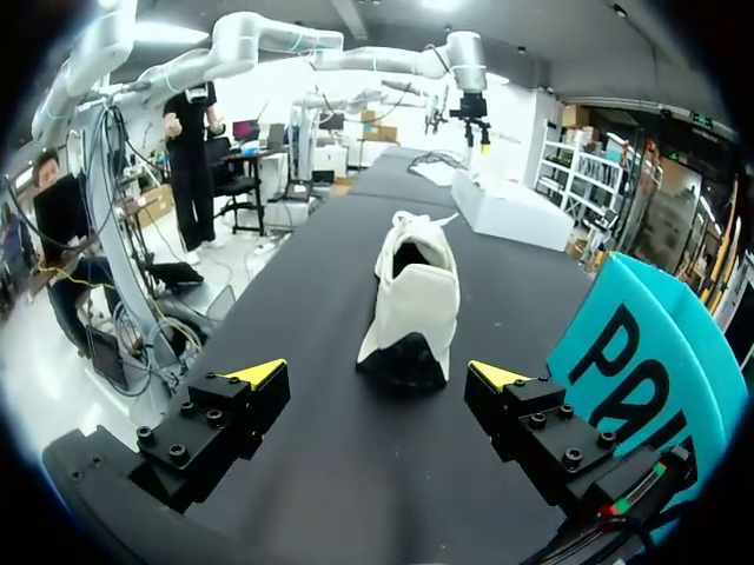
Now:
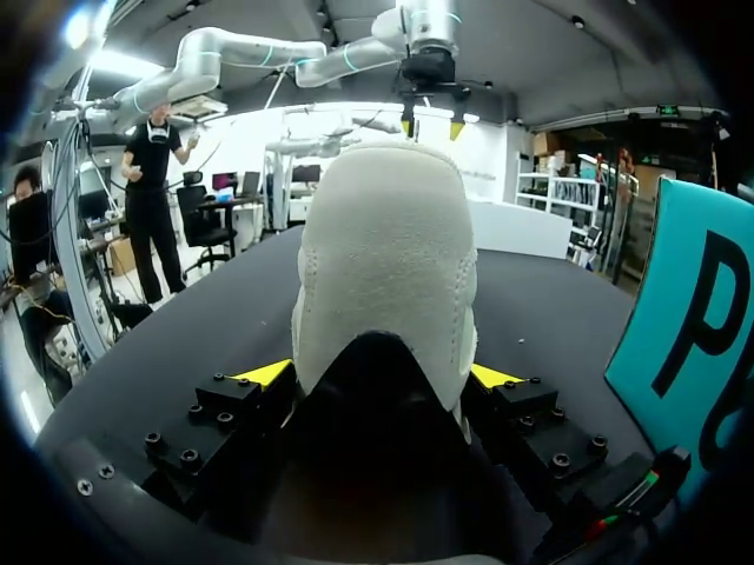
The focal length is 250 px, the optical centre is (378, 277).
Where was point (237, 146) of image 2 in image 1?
[260, 95]
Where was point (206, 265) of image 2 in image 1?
[230, 213]
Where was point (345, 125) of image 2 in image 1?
[374, 87]
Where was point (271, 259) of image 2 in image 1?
[325, 239]
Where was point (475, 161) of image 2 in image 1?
[501, 123]
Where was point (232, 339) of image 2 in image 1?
[321, 314]
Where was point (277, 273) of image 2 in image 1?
[335, 256]
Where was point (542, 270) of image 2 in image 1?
[538, 263]
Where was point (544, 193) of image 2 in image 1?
[568, 165]
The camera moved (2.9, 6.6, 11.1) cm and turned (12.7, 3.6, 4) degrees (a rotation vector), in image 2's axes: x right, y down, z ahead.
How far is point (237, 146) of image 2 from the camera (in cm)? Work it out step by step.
In image 1: (260, 95)
Lens distortion: too large to triangulate
Depth ≈ 388.5 cm
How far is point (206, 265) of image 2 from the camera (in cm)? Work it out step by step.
In image 1: (230, 213)
Lens distortion: too large to triangulate
Depth ≈ 235.7 cm
